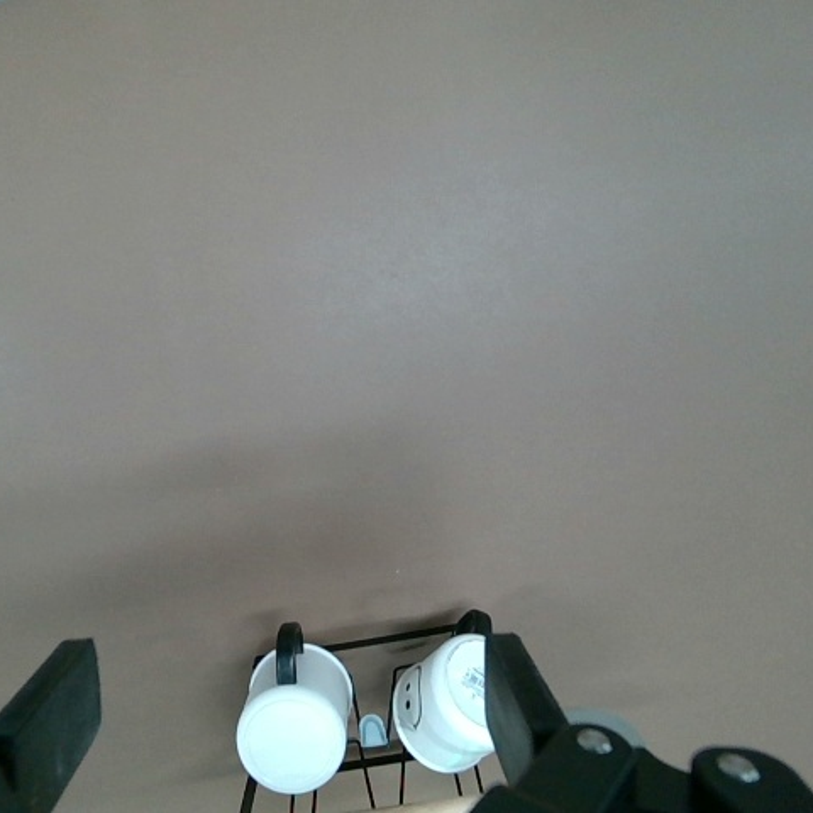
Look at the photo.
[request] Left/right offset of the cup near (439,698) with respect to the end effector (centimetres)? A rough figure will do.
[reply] right by 9
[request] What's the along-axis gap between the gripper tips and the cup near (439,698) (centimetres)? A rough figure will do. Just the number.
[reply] 32
